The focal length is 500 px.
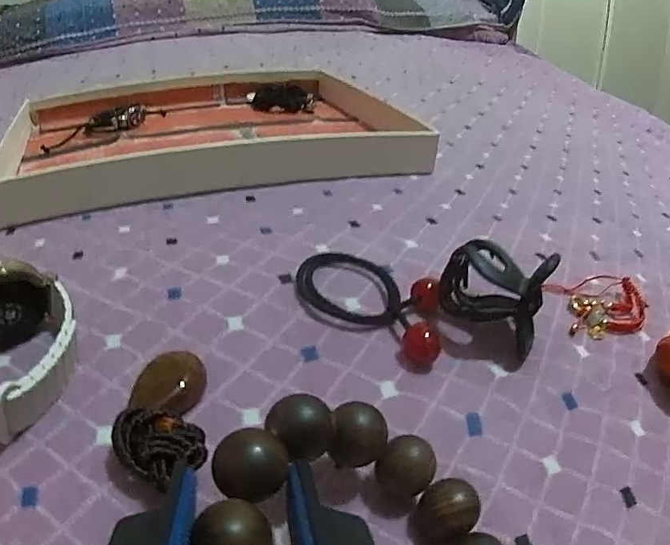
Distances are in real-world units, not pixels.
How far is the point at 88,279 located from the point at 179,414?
10.6 cm

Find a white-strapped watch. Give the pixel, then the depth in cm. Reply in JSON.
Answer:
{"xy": [7, 347], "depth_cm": 18.3}

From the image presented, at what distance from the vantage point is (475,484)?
15.5cm

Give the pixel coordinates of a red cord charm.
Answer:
(606, 306)

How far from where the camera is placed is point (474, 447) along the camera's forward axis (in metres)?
0.168

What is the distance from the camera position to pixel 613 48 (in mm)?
1443

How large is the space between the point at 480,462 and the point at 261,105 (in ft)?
1.419

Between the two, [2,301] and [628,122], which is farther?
[628,122]

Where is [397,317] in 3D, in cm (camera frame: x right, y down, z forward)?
(2.8, 1.9, 21.7)

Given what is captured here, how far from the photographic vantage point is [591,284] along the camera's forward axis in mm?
272

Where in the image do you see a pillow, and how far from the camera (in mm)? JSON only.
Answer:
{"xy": [115, 23], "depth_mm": 957}

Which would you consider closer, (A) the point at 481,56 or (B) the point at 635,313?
(B) the point at 635,313

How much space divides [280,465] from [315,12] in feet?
4.028

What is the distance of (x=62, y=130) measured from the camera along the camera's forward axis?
0.440 meters

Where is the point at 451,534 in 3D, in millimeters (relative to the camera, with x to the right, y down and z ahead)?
(38, 76, 132)

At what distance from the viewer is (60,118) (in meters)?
0.449

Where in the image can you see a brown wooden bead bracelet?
(405, 466)

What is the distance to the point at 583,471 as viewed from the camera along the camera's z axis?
0.533 feet

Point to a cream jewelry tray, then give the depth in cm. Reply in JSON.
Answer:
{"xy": [211, 168], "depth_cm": 31.4}

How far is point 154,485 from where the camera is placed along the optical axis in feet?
0.440

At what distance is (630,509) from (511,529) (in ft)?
0.182

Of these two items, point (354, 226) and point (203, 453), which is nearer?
point (203, 453)
